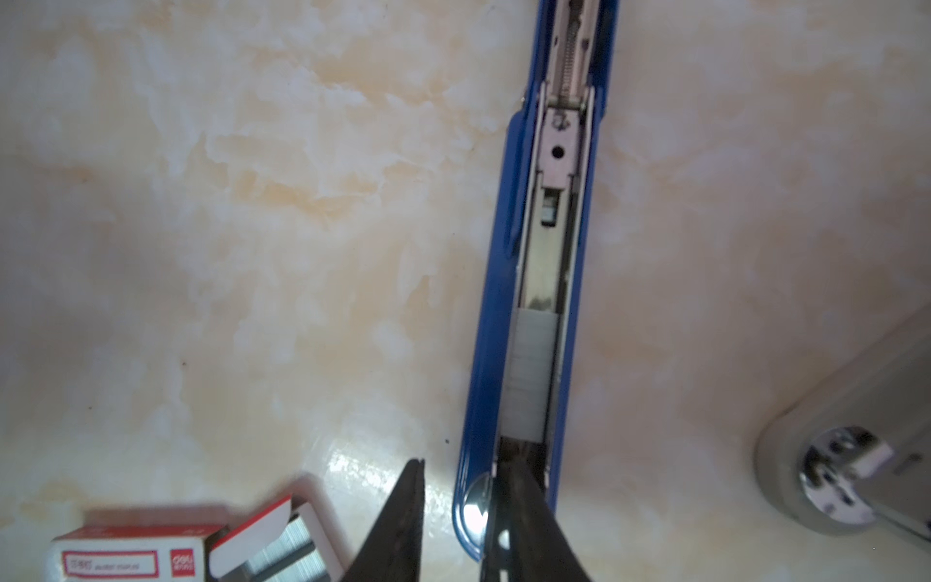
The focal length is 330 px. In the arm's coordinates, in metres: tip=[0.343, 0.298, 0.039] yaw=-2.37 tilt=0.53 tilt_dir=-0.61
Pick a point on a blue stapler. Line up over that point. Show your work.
Blue stapler: at (521, 366)
Spot straight below the gripper: (466, 444)
Offset right in the image ≈ 0.019 m
Offset up in the image ≈ 0.029 m
Image right, in the arm's axes = (cos(yaw), sin(yaw)) = (cos(-2.37), sin(-2.37)) = (-0.717, -0.697)
Image up, in the arm's axes = (-sin(yaw), cos(yaw)) = (0.697, -0.717)
Move = offset right × image right + offset up × image up = 0.019 × (-0.717, -0.697) + 0.029 × (0.697, -0.717) = (0.007, -0.034) m
Target = tip + move = (0.343, 0.298) + (0.007, -0.034) = (0.350, 0.264) m
Distance to move = √(0.007² + (-0.034)²) = 0.035 m
Lined up already (within 0.02 m)? 0.035 ≥ 0.02, so no
